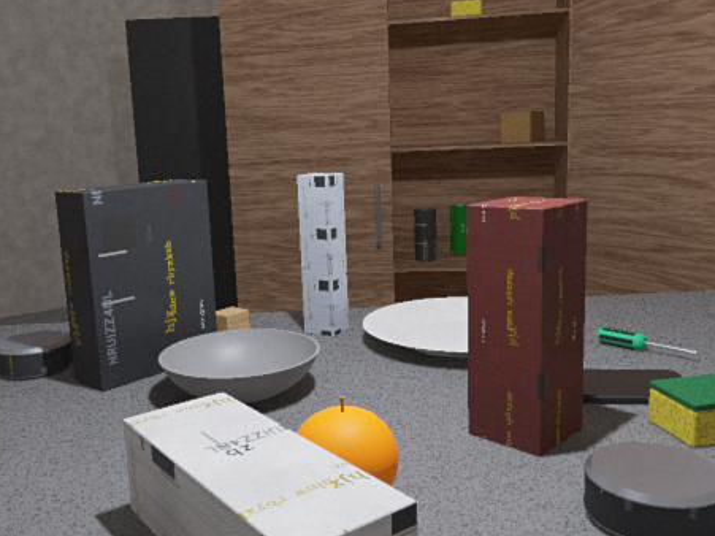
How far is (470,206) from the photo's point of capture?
580mm

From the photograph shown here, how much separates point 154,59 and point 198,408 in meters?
2.328

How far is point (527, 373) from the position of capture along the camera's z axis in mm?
569

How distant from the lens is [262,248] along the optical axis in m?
1.745

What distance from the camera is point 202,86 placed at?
2.612 m

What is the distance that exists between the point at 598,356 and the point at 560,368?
0.254 m

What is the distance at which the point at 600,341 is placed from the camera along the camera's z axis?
2.801ft

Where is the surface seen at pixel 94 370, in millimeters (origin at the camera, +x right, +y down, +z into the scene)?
(-275, 107, 741)

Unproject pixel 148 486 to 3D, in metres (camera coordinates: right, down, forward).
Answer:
(-0.138, 0.143, 0.469)

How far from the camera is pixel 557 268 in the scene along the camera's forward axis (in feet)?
1.844

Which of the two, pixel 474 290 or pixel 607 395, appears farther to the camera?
pixel 607 395

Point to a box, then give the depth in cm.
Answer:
(525, 321), 56.2 cm

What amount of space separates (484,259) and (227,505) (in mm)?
294

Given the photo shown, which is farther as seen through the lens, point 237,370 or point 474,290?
point 237,370

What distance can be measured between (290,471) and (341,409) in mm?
90

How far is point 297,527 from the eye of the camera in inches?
13.91

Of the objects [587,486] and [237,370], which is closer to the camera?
[587,486]

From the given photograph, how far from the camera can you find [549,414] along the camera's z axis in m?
0.578
